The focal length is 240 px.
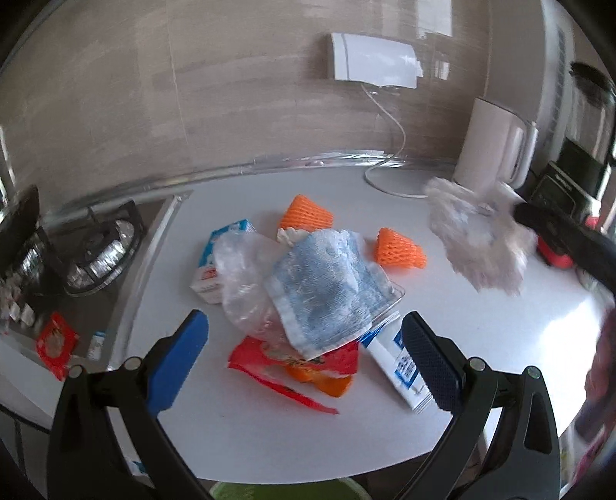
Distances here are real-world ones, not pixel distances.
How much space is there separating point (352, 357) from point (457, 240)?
0.140 metres

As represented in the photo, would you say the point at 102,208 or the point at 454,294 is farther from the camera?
the point at 102,208

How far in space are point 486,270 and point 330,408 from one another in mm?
186

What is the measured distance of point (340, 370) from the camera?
18.9cm

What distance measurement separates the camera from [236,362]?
0.636 feet

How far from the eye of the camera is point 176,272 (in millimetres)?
326

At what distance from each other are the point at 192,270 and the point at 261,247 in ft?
0.460

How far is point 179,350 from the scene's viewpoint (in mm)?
80

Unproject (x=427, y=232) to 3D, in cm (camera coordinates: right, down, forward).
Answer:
(21.9, -3.2, 38.1)

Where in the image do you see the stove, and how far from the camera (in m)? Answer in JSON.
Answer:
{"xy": [104, 246], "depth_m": 0.318}

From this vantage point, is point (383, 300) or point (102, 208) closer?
point (383, 300)

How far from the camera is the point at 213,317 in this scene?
0.274m

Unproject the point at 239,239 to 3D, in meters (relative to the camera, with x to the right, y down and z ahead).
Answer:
(-0.070, -0.012, 0.252)

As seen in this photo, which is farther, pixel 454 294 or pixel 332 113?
pixel 332 113

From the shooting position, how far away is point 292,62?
1.245 ft

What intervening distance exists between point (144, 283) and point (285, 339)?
0.253 m

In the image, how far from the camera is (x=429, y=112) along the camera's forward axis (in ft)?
1.542

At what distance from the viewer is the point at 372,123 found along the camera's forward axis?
494 millimetres
